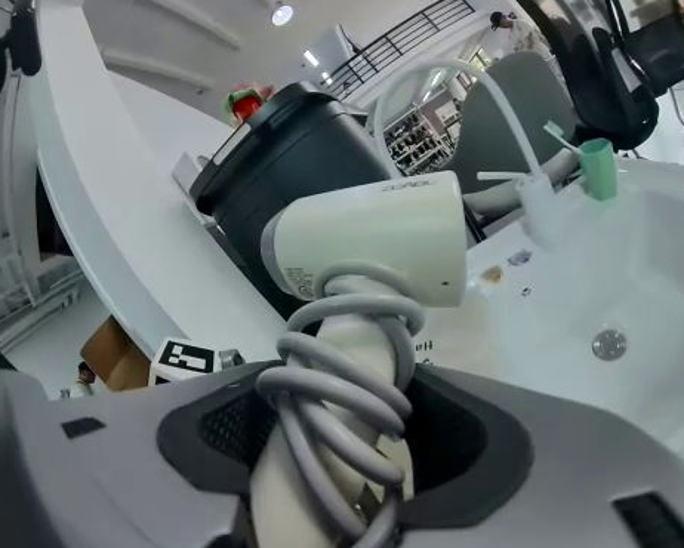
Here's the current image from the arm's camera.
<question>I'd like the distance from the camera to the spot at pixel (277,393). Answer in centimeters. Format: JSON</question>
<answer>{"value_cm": 8.8}</answer>
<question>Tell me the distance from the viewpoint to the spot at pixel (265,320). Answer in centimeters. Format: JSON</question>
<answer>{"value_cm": 58.7}</answer>
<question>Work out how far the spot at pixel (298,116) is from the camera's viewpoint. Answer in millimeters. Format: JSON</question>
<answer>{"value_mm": 470}</answer>
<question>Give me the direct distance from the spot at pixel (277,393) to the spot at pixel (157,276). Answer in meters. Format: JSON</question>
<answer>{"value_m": 0.474}</answer>
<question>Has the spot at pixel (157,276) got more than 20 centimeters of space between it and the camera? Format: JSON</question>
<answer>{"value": true}</answer>
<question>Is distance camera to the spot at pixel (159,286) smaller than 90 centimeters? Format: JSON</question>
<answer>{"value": true}</answer>
